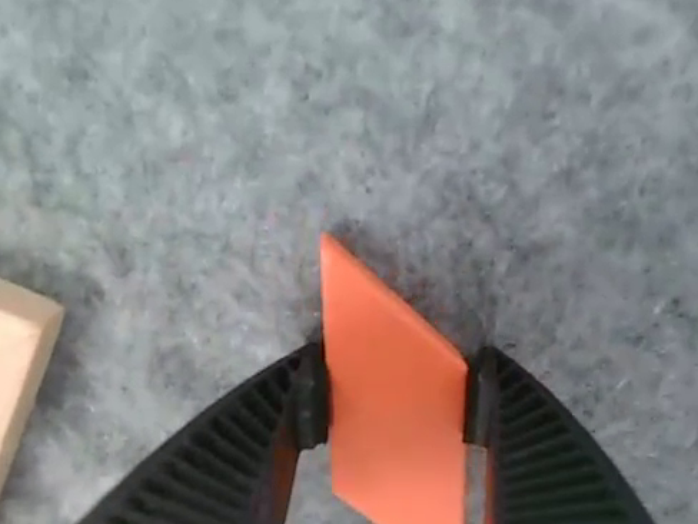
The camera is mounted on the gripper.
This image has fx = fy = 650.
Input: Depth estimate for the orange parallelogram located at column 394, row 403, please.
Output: 11.8 cm
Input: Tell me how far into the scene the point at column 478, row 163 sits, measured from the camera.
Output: 11.4 cm
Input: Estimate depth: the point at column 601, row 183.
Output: 11.6 cm
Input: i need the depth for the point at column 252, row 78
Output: 10.8 cm
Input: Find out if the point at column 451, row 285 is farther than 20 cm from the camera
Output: no
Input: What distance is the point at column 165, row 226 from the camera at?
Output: 11.5 cm
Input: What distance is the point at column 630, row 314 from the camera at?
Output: 12.4 cm
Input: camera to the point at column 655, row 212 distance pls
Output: 11.7 cm
